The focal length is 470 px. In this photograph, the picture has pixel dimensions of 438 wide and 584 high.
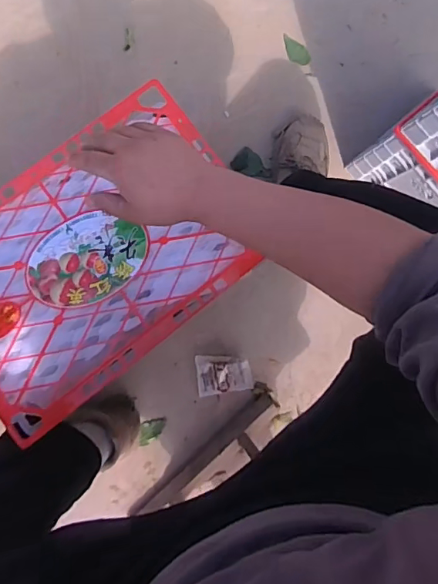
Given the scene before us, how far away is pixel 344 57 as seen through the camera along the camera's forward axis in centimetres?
90.8

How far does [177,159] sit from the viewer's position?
44.2 centimetres

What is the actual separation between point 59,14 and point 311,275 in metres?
0.738

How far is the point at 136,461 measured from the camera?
87.0cm

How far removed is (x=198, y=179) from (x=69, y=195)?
242 mm

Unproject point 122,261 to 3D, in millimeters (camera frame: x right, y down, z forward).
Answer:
(-124, -42, 606)

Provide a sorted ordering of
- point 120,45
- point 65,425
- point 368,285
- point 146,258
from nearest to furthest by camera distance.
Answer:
point 368,285
point 146,258
point 65,425
point 120,45

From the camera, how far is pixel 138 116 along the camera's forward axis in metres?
0.603

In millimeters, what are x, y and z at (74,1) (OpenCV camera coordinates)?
(-275, -552, 823)

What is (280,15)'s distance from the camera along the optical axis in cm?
89.0

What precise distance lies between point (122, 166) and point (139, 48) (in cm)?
54.0

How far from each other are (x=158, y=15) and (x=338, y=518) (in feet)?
2.913

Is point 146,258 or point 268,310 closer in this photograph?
point 146,258

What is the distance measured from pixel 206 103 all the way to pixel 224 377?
52.0cm

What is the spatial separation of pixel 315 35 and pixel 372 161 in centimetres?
30.3

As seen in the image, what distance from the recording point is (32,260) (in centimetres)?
59.7

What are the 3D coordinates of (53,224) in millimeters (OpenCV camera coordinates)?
(-214, -90, 605)

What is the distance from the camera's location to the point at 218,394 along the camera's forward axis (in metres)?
0.886

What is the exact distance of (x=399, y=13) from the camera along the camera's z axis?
0.906 m

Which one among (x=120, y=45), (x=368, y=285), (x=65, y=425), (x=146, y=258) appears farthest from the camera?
(x=120, y=45)

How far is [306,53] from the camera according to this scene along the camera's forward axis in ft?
2.932

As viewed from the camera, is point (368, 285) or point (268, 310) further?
point (268, 310)

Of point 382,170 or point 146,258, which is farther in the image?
point 382,170
